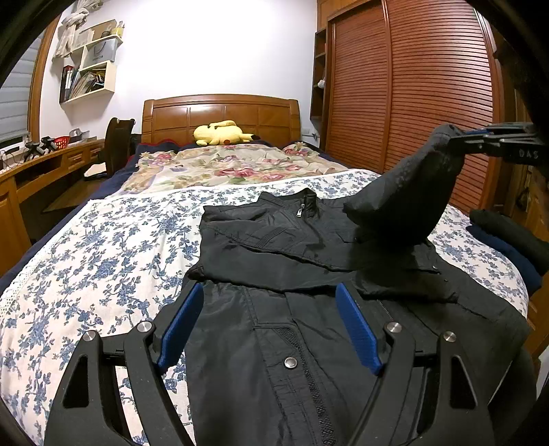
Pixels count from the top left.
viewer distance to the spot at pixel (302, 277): 314 mm
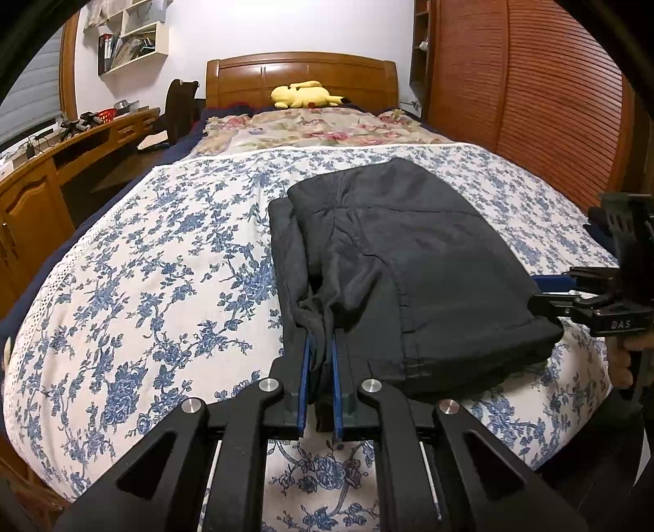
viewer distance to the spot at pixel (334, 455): 122 mm
